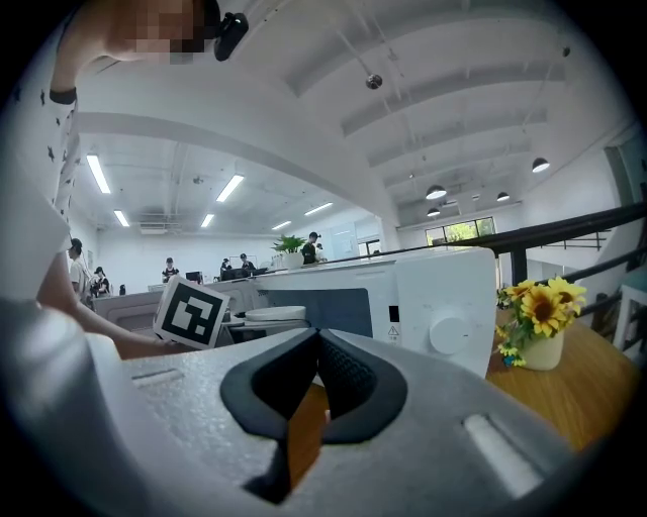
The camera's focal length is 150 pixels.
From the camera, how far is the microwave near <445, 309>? 0.12 metres
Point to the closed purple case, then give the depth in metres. no closed purple case in view
